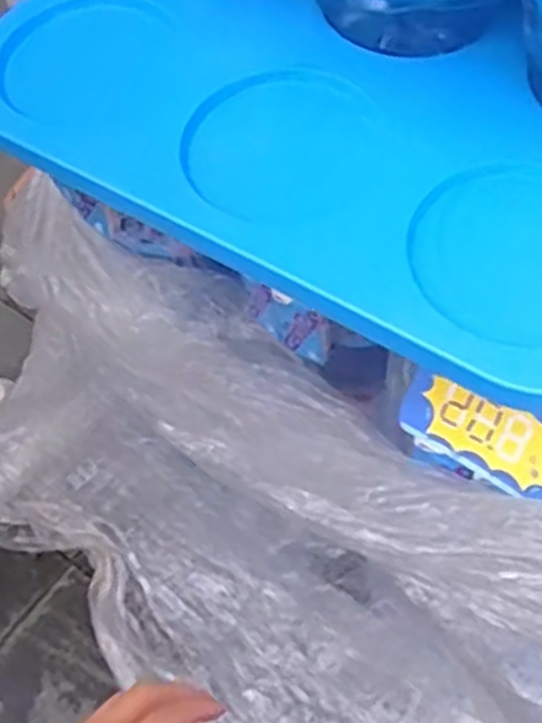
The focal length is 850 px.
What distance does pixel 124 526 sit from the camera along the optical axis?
135.7 cm

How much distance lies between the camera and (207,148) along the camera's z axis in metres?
0.659

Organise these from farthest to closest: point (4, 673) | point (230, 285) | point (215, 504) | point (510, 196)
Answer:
point (4, 673) → point (215, 504) → point (230, 285) → point (510, 196)

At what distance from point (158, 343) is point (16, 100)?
1.016ft

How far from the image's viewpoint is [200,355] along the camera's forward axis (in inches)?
34.69

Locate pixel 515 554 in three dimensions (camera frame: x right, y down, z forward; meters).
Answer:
(0.160, 0.125, 0.559)

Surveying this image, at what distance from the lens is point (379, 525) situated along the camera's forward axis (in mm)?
639

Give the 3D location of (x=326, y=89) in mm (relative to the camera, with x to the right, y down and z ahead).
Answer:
(46, -227, 691)

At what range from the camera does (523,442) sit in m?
0.642

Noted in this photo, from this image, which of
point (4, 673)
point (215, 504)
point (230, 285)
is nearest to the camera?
point (230, 285)

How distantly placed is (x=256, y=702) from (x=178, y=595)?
19.3cm

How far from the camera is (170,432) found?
81.3cm

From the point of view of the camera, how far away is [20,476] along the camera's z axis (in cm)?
136.1

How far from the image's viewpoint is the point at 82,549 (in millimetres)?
1347

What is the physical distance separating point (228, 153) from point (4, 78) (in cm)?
19.6

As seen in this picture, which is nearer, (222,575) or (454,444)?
(454,444)

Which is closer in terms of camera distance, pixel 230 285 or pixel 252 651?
pixel 230 285

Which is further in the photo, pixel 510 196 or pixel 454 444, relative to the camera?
pixel 454 444

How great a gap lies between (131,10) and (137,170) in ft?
0.465

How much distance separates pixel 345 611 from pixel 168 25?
2.316ft

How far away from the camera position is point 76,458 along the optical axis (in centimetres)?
138.6

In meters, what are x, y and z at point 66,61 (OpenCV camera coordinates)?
(-0.177, -0.259, 0.728)

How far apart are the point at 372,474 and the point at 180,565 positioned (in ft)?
2.319
